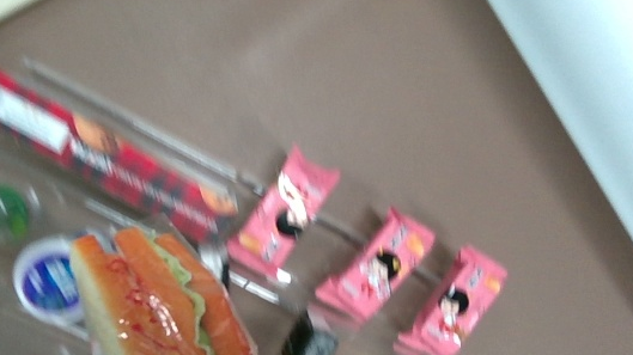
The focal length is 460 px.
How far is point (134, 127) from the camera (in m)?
0.47
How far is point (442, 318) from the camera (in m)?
0.47
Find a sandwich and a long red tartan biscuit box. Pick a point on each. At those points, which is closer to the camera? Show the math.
Sandwich: at (170, 337), depth: about 17.0 cm
Long red tartan biscuit box: at (201, 209), depth: about 38.0 cm
Depths: 17.0 < 38.0
Closer to the camera: sandwich
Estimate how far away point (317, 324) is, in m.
0.39
